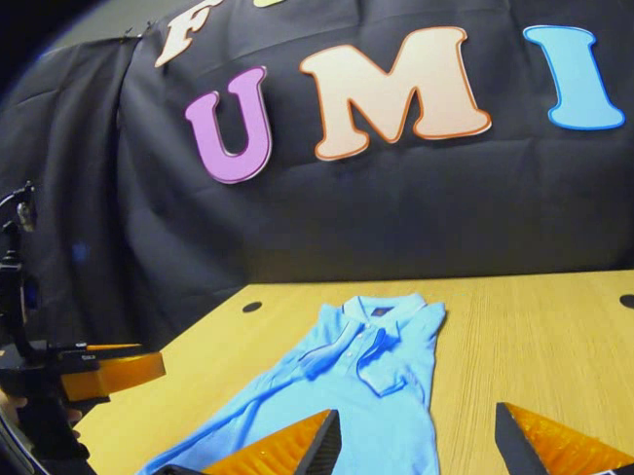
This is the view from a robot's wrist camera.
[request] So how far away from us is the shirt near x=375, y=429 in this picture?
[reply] That's 11.5 in.
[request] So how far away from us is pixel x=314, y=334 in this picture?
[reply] That's 22.2 in.
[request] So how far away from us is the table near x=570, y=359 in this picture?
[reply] That's 10.8 in.
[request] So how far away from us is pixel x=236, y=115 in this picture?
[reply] That's 27.4 in.
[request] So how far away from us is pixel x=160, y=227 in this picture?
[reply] That's 33.0 in.
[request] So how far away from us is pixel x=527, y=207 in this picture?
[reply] That's 20.1 in.
